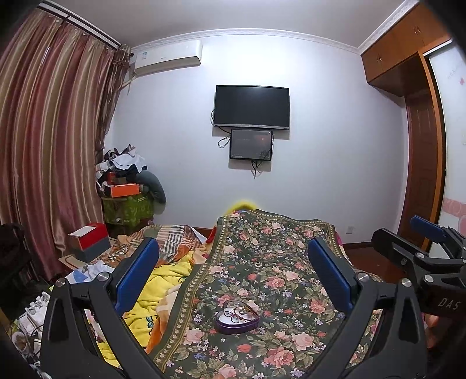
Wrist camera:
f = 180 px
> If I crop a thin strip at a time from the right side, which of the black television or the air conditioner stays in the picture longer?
the air conditioner
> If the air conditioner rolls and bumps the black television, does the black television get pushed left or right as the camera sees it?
right
